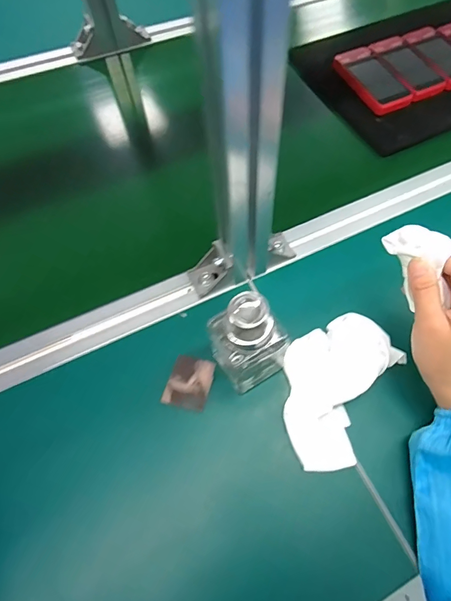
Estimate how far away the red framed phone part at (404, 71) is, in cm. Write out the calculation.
Endpoints: (387, 38), (434, 95)
Physical size: about 10.8 cm
Apparent size = sqrt((434 - 387)^2 + (95 - 38)^2) = 74 px
Focal length: about 390 px
Distance = focal length * physical size / apparent size = 390 * 10.8 / 74 = 56.9 cm
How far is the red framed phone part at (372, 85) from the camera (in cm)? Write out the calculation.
Endpoints: (343, 52), (398, 109)
Physical size: about 11.4 cm
Apparent size = sqrt((398 - 343)^2 + (109 - 52)^2) = 79 px
Distance = focal length * physical size / apparent size = 390 * 11.4 / 79 = 56.3 cm
